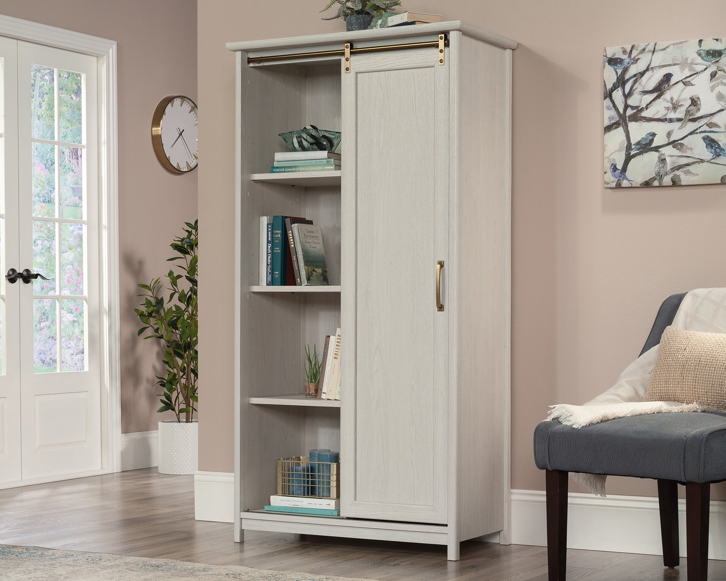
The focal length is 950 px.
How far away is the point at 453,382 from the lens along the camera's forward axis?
3037mm

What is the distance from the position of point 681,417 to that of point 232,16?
7.89 feet

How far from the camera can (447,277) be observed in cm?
307

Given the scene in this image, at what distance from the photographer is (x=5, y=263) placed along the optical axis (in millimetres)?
4660

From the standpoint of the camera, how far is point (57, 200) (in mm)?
4922

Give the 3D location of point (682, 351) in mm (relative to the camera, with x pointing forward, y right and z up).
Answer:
(2730, 924, -177)

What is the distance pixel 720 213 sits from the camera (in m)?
3.11

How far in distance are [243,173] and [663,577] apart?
192cm

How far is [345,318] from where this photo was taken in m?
3.21

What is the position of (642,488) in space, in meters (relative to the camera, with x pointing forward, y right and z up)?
(3.19, 0.94, -0.67)

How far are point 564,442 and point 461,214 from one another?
0.87 m

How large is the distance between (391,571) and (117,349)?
2.74 meters

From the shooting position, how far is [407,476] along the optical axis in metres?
3.12

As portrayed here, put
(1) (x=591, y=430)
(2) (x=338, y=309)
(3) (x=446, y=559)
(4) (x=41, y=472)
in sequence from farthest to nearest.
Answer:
1. (4) (x=41, y=472)
2. (2) (x=338, y=309)
3. (3) (x=446, y=559)
4. (1) (x=591, y=430)

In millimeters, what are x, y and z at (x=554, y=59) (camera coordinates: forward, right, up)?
(3340, 678, 815)

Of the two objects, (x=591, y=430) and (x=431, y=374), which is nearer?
(x=591, y=430)

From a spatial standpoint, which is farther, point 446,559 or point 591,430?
point 446,559

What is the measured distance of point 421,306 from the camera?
10.2ft

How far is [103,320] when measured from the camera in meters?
5.12

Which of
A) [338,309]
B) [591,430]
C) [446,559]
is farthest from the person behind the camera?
[338,309]

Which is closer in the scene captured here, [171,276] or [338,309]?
[338,309]

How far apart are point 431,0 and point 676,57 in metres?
0.94

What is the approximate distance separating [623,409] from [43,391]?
319 centimetres
